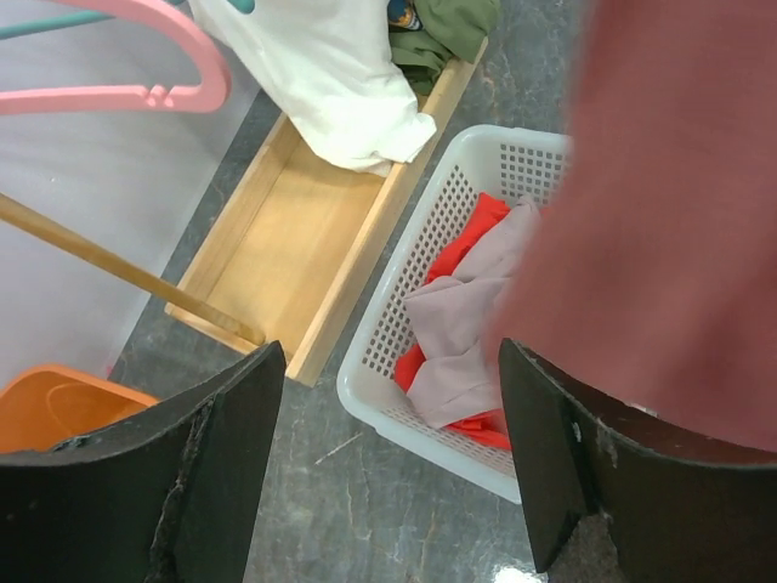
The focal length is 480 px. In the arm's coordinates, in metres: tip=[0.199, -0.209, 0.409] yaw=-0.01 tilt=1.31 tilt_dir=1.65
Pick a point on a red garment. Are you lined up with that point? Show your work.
Red garment: at (478, 428)
Going straight down, the gripper lands at: (516, 458)
Gap right in the image ≈ -0.030 m
Gap up in the image ≈ 0.027 m
Image right, in the arm's axes = (cos(yaw), sin(yaw)) = (cos(-0.01), sin(-0.01)) = (1.000, -0.010)
Image up, in the arm's axes = (-sin(yaw), cos(yaw)) = (0.010, 1.000)
Move = gap right × image right + gap up × image up = -0.030 × (1.000, -0.010) + 0.027 × (0.010, 1.000) = (-0.030, 0.027) m
Goal = tip + move = (0.199, -0.209) + (-0.030, 0.027) = (0.169, -0.182) m
Length of the move = √((-0.030)² + 0.027²) = 0.040 m
Lined up (within 0.02 m)? 0.040 ≥ 0.02, so no
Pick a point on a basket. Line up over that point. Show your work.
Basket: at (511, 164)
Going straight down, the gripper lands at: (516, 458)
Gap right in the image ≈ 0.036 m
Gap up in the image ≈ 0.311 m
Image right, in the arm's axes = (cos(yaw), sin(yaw)) = (cos(-0.01), sin(-0.01)) = (1.000, -0.010)
Image up, in the arm's axes = (-sin(yaw), cos(yaw)) = (0.010, 1.000)
Move = gap right × image right + gap up × image up = 0.036 × (1.000, -0.010) + 0.311 × (0.010, 1.000) = (0.039, 0.311) m
Goal = tip + move = (0.199, -0.209) + (0.039, 0.311) = (0.238, 0.102) m
Length of the move = √(0.039² + 0.311²) = 0.313 m
Lined up before the move (within 0.02 m)? 0.313 ≥ 0.02, so no
